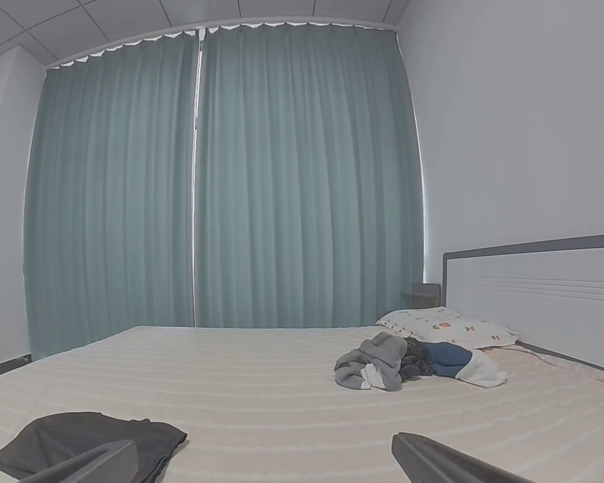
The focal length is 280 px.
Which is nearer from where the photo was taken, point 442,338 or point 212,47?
point 442,338

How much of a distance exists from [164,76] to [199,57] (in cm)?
32.7

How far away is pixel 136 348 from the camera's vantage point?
1.03 metres

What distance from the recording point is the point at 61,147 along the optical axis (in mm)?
1898

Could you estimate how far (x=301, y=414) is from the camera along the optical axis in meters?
0.53

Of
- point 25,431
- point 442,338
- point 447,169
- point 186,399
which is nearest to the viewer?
point 25,431

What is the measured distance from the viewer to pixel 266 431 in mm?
453

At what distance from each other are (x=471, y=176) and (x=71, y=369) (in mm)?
2088

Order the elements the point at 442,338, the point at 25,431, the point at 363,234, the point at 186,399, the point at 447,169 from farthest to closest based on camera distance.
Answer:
the point at 363,234 > the point at 447,169 > the point at 442,338 > the point at 186,399 > the point at 25,431

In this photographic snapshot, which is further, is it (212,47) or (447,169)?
(212,47)

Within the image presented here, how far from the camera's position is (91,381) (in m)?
0.60

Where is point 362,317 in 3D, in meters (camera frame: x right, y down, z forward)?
(0.449, 0.535, 1.979)

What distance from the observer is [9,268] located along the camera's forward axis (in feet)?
5.09

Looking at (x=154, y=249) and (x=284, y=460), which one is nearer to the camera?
(x=284, y=460)

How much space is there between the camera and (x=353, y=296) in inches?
77.92

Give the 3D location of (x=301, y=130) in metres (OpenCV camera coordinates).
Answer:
(0.008, -0.818, 2.079)

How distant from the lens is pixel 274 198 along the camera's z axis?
78.47 inches

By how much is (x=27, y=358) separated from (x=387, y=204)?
324.1cm

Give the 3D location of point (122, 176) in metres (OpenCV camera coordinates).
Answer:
(-1.343, -0.559, 1.912)

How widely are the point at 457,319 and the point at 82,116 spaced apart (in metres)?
3.06

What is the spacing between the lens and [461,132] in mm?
1602

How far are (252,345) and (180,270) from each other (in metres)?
0.98

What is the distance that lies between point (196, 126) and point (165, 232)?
836 mm
